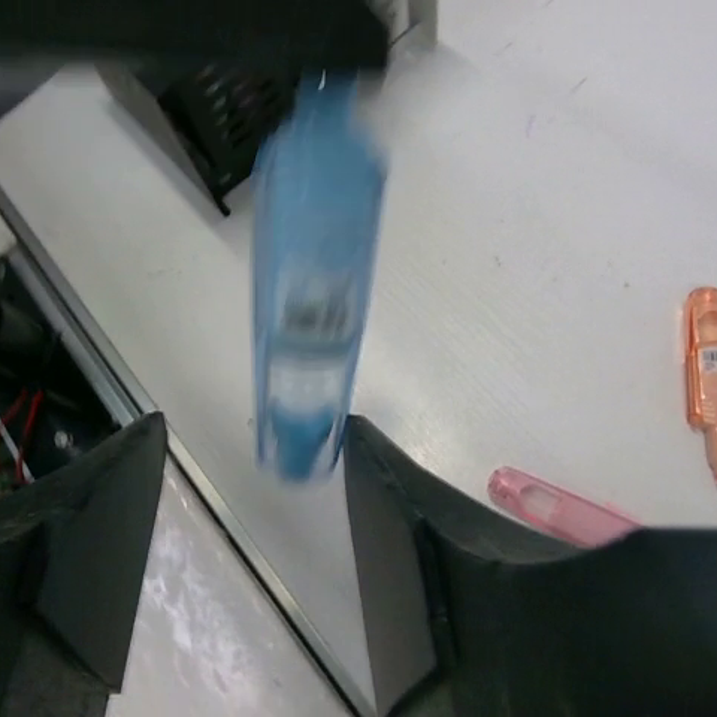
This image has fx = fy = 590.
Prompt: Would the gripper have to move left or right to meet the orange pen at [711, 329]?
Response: right

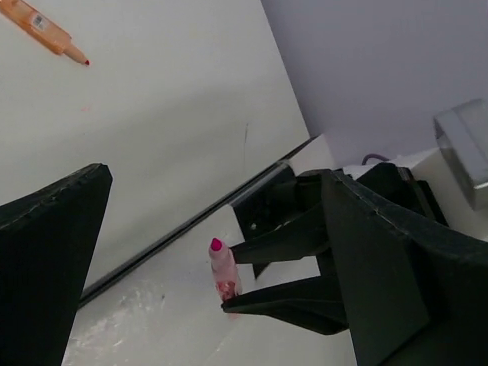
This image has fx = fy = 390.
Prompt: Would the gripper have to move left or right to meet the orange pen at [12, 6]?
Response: left

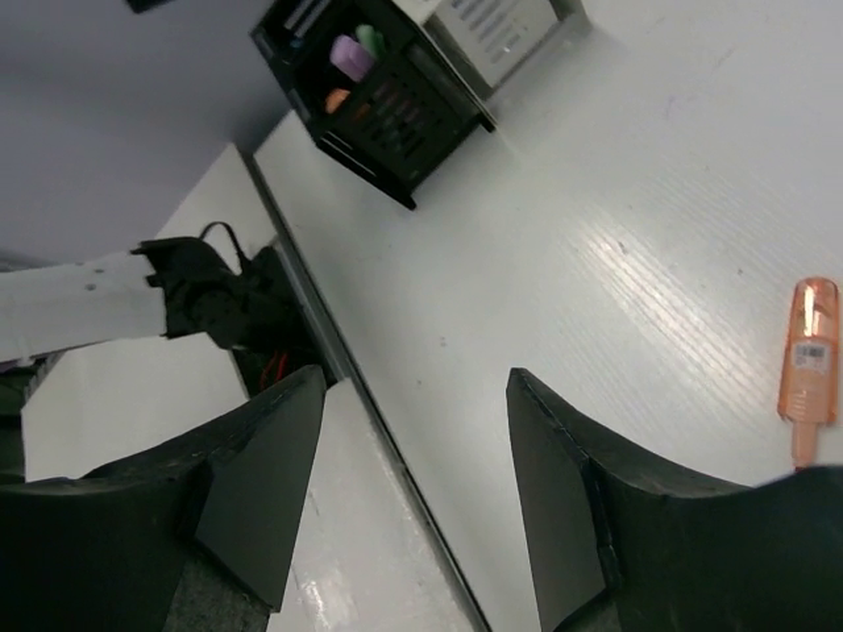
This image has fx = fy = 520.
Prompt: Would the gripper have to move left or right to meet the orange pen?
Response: right

